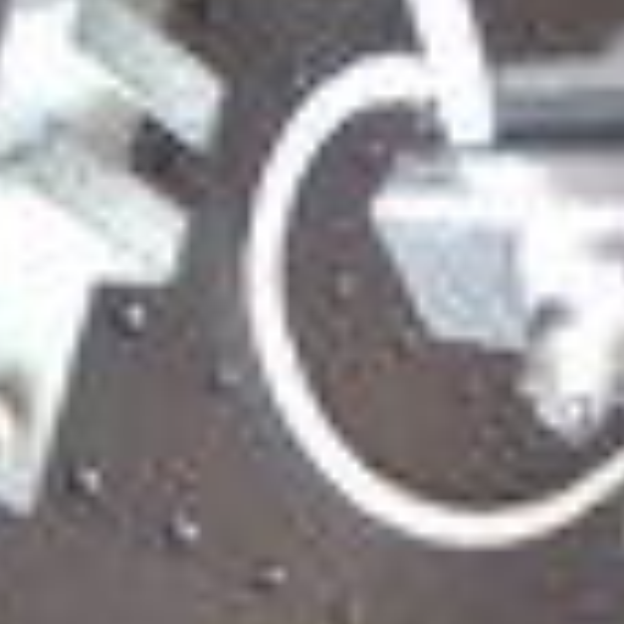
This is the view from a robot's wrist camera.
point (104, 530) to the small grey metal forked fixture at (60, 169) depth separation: 0.041 m.
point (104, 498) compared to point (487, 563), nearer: Point (104, 498).
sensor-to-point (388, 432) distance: 0.267 m.
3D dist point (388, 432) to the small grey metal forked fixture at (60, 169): 0.115 m.
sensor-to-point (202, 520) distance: 0.231 m.
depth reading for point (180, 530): 0.230 m.
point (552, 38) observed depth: 0.307 m.
